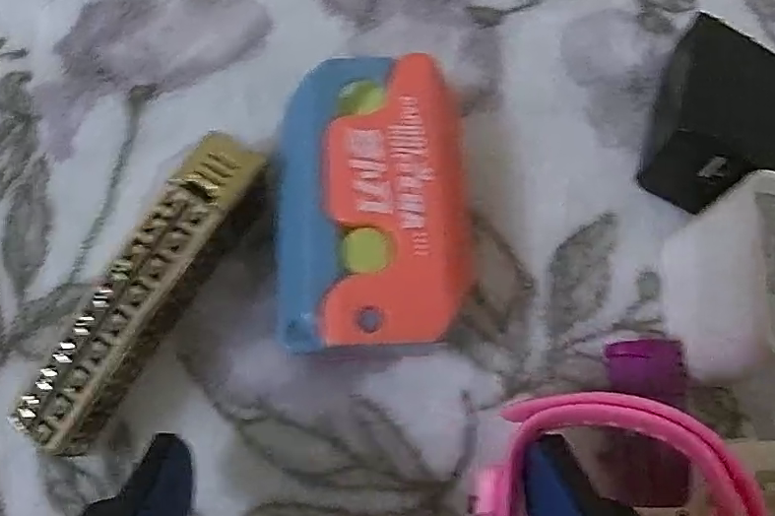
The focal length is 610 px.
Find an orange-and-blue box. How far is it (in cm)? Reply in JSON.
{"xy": [371, 219], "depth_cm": 12.8}
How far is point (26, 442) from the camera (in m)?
0.134
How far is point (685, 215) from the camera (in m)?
0.152
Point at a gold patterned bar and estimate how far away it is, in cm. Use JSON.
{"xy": [140, 292], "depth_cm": 12.5}
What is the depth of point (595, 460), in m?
0.134
